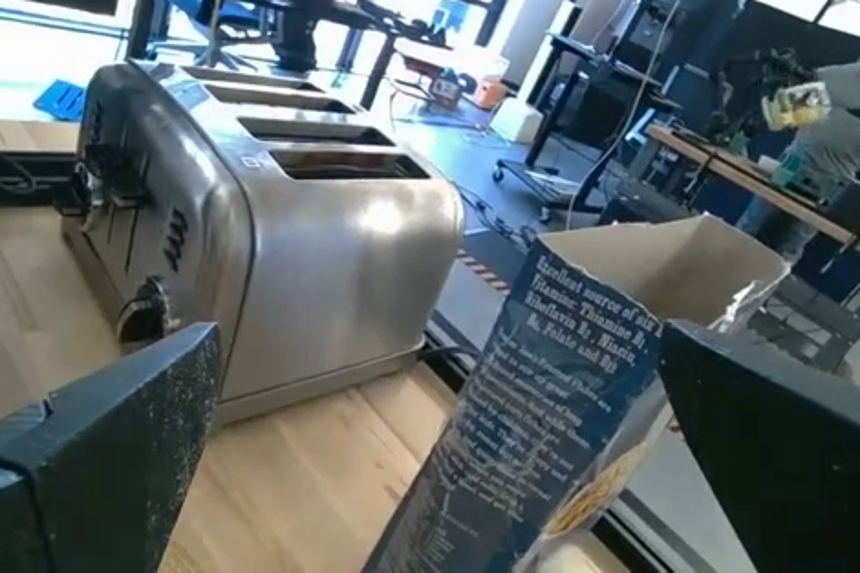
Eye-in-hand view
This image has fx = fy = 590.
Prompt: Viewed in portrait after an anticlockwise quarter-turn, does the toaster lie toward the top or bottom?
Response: bottom

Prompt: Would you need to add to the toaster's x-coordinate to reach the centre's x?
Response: yes

